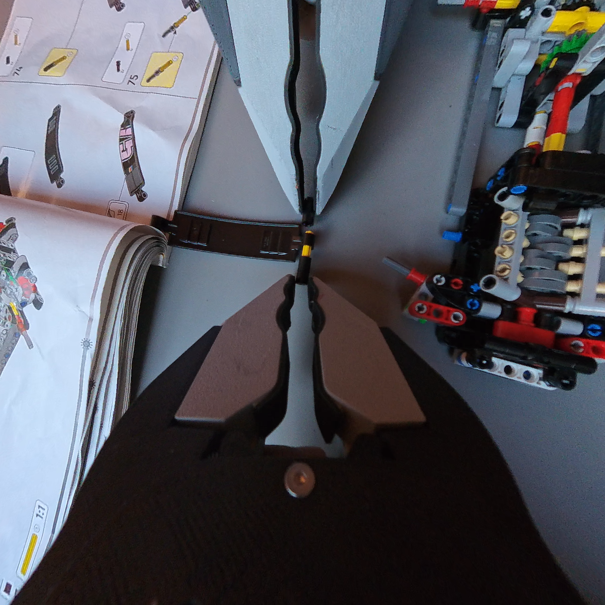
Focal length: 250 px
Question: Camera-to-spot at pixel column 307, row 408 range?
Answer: approximately 0.147 m

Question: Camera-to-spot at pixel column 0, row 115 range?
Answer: approximately 0.199 m

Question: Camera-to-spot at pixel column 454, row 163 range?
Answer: approximately 0.152 m

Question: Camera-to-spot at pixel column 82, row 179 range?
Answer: approximately 0.182 m

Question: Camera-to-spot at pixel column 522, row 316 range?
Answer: approximately 0.115 m

